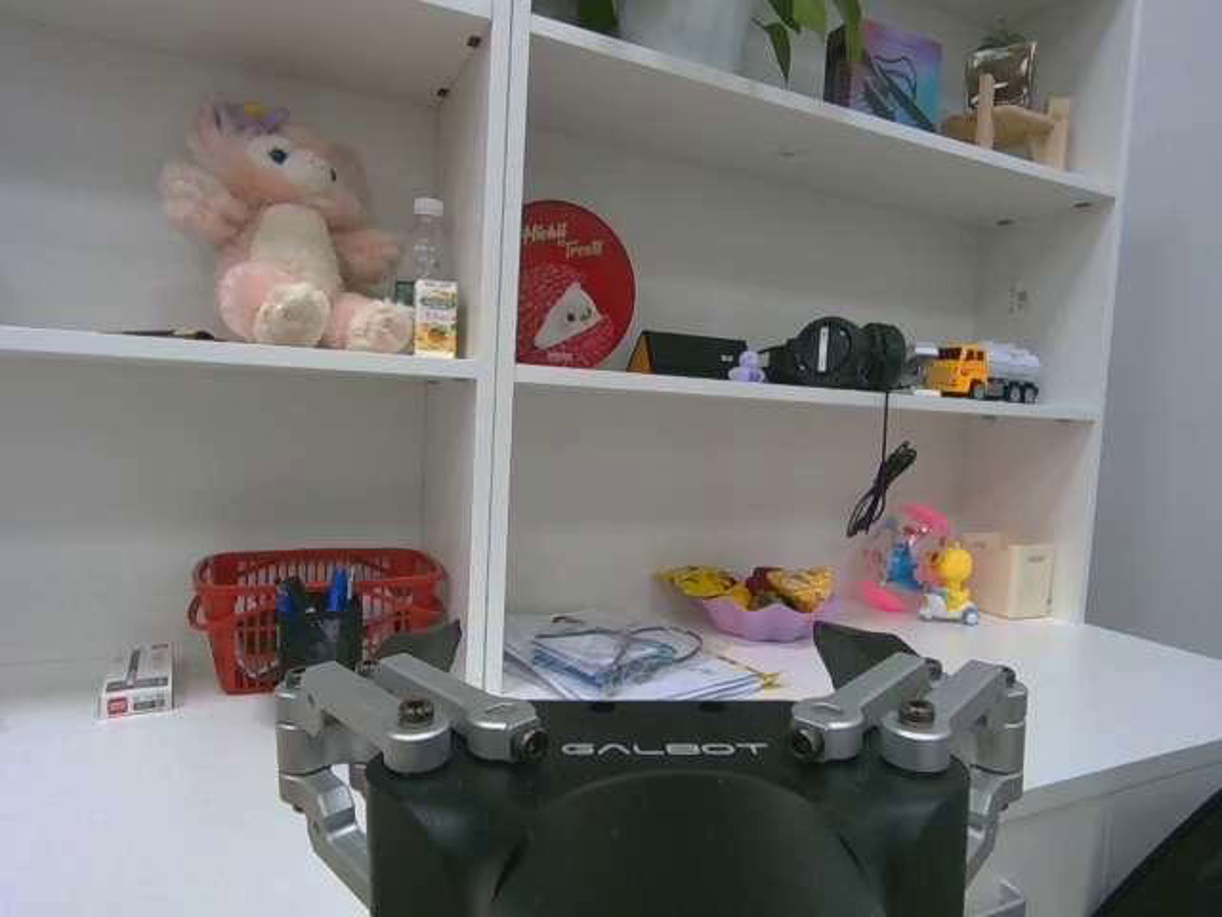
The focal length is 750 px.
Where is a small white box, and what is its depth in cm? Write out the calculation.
Pixel: (138, 686)
Opposite edges: (104, 682), (172, 682)
Span in pixels = 172 − 104 = 68 px
Real span ≈ 6.1 cm
Depth = focal length × real span ÷ span in pixels = 750 × 6.1 ÷ 68 = 67.3 cm
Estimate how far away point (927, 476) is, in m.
1.34
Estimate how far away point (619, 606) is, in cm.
109.3
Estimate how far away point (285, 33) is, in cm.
74.8
